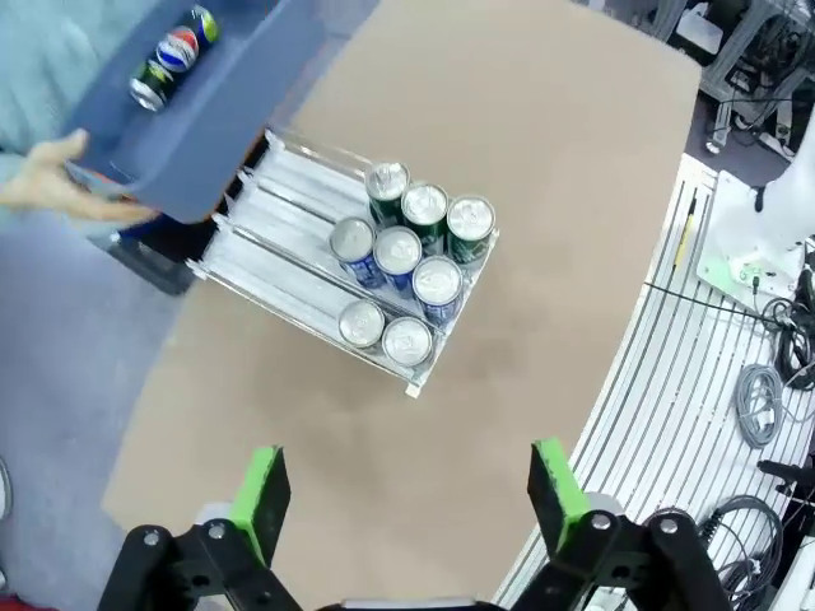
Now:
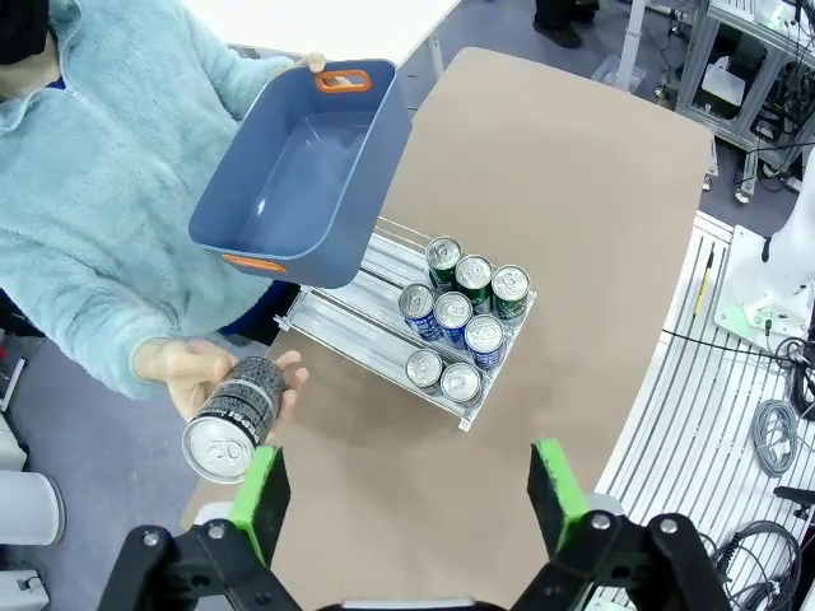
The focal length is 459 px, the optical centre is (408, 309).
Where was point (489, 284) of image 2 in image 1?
[444, 219]
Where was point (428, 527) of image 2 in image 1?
[373, 510]
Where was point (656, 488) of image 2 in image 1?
[631, 458]
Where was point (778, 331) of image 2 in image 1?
[765, 290]
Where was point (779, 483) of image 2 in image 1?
[762, 455]
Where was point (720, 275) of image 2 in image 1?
[702, 224]
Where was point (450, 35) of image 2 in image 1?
out of view
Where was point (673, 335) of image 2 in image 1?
[650, 287]
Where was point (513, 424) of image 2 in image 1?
[471, 389]
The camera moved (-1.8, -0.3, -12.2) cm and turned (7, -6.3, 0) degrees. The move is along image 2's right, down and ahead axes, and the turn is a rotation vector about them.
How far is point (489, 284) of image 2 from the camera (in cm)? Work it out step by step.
Same point in image 1: (444, 219)
Lens distortion: small
Without the rotation = (444, 219) rotated by (-7, 6.3, 0) degrees = (494, 275)
Parallax in y = 275 - 284 = -9 px, too small to triangulate
Estimated depth ≈ 61.5 cm
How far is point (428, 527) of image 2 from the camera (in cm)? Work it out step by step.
Same point in image 1: (373, 510)
Lens distortion: too large to triangulate
Estimated depth ≈ 65.8 cm
